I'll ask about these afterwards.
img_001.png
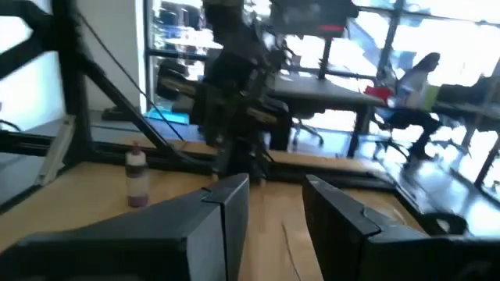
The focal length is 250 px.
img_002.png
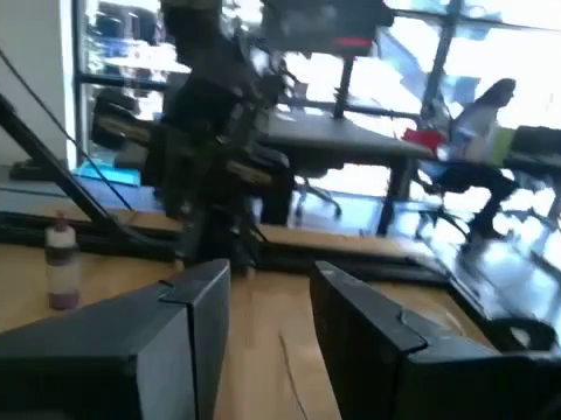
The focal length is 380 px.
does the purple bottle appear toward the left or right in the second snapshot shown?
left
